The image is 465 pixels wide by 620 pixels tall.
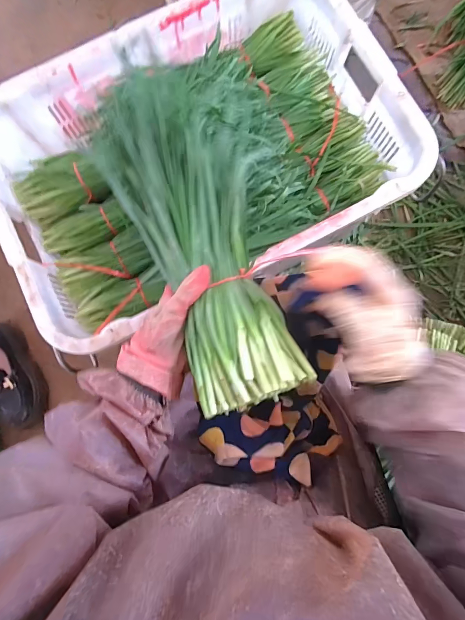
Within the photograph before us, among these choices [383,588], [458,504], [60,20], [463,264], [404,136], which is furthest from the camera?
[60,20]

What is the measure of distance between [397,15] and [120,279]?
3.823ft

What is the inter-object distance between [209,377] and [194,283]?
0.095 m

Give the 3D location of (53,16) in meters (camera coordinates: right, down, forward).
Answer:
(-0.538, -0.880, 0.996)

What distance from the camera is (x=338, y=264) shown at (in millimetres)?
276

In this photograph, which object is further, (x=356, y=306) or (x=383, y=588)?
(x=356, y=306)

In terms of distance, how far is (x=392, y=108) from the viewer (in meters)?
0.554

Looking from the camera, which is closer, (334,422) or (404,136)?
(334,422)

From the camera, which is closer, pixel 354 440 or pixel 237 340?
pixel 237 340

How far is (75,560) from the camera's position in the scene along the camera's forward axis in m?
0.200

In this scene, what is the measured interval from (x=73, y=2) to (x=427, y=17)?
1.064 meters

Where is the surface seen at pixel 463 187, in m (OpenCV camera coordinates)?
(0.622, -0.328, 0.894)

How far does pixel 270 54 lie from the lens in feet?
2.135

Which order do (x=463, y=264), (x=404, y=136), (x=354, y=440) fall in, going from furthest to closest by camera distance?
(x=463, y=264) > (x=404, y=136) > (x=354, y=440)

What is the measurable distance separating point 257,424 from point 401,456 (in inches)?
5.58

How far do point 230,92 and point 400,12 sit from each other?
841 millimetres

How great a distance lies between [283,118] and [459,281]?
1.898 feet

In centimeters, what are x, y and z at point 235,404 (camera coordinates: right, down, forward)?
(0.3, 8.9, 31.3)

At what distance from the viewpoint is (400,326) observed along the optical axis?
0.282 metres

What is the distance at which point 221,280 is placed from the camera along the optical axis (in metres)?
0.343

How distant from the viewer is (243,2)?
611 millimetres

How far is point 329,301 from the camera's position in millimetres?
300

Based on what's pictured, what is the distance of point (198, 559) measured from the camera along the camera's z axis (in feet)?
0.686
